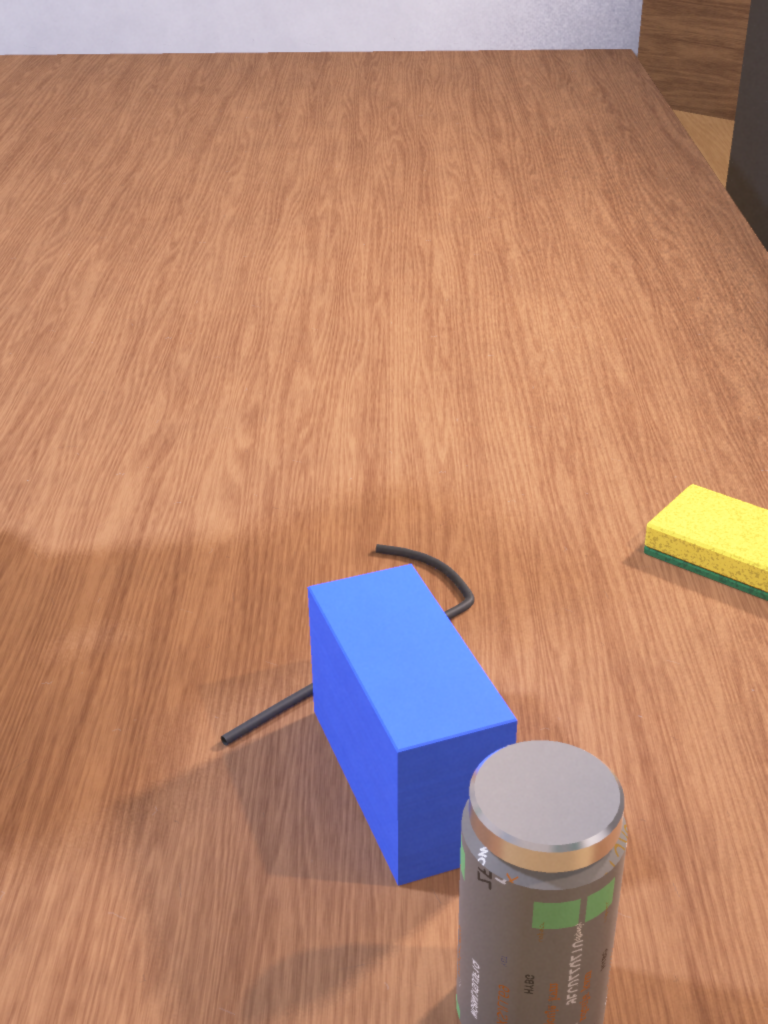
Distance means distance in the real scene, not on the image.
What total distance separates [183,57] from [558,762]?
190.6cm

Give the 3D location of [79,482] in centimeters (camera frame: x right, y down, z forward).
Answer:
(-23.7, -2.3, 99.3)

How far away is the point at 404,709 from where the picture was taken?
62.6 centimetres

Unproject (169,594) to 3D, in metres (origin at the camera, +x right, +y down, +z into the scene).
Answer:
(-0.146, 0.056, 0.868)

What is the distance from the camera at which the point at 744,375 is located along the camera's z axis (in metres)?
1.14

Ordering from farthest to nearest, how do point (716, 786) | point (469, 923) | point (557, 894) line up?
1. point (716, 786)
2. point (469, 923)
3. point (557, 894)

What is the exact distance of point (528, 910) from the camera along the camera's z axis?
1.654ft

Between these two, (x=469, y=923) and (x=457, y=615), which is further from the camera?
(x=457, y=615)

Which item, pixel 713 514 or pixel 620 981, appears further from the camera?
pixel 713 514

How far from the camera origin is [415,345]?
3.925 ft

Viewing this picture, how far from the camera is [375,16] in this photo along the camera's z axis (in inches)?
85.12

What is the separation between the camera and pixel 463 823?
1.723 ft

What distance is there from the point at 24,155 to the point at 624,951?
142.5 centimetres

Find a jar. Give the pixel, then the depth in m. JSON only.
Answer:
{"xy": [539, 886], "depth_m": 0.497}

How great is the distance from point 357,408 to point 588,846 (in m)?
0.65

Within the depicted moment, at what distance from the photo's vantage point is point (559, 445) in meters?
1.03

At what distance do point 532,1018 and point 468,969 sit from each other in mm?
33

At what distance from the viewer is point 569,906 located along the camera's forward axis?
502mm
